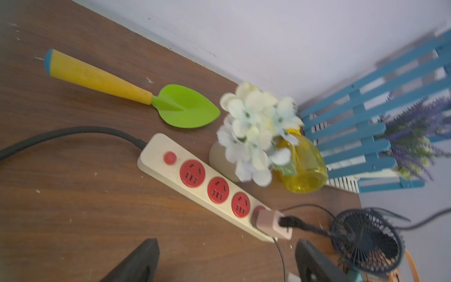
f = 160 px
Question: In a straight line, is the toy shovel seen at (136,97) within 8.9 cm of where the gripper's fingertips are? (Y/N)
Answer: N

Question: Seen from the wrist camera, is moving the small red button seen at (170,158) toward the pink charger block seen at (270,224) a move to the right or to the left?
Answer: Right

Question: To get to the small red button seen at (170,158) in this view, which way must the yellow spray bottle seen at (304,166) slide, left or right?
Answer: Left

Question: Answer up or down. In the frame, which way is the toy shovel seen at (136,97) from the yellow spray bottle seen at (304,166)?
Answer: Up

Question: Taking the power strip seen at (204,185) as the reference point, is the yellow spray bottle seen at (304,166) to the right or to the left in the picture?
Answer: Right

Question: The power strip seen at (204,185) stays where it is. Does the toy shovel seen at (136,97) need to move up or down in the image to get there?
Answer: Down

